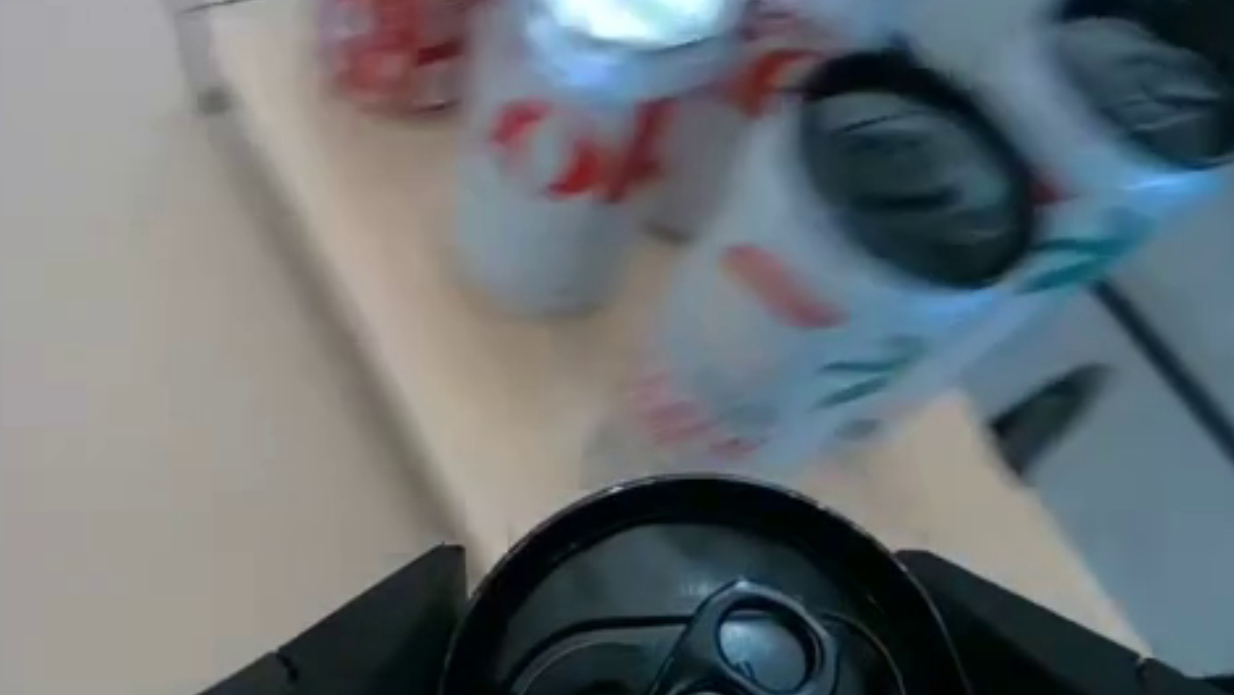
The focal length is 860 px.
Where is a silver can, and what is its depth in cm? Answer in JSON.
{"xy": [864, 243], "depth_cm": 15.2}
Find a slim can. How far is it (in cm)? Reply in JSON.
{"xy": [830, 6], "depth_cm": 23.9}
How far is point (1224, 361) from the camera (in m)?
1.82
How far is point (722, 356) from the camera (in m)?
0.19
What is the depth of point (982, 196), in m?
0.16
